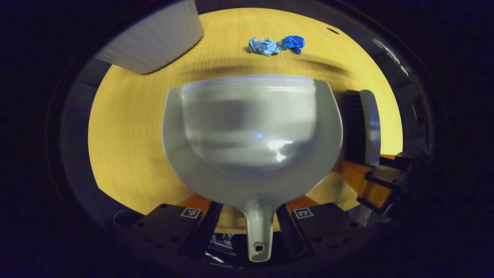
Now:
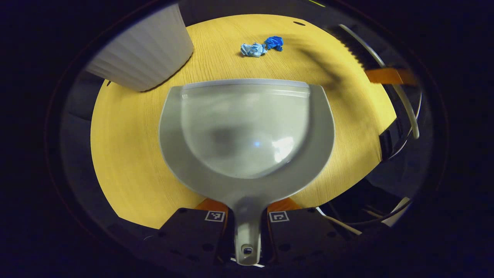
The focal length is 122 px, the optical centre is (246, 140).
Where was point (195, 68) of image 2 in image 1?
[195, 57]
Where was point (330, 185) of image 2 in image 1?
hidden
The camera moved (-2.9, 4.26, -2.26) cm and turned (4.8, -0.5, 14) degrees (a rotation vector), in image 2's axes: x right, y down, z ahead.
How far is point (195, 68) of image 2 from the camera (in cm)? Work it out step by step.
In image 1: (195, 57)
Lens distortion: too large to triangulate
Depth by eye ≈ 22.0 cm
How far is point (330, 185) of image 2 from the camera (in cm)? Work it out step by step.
In image 1: hidden, so can't triangulate
Depth by eye ≈ 19.3 cm
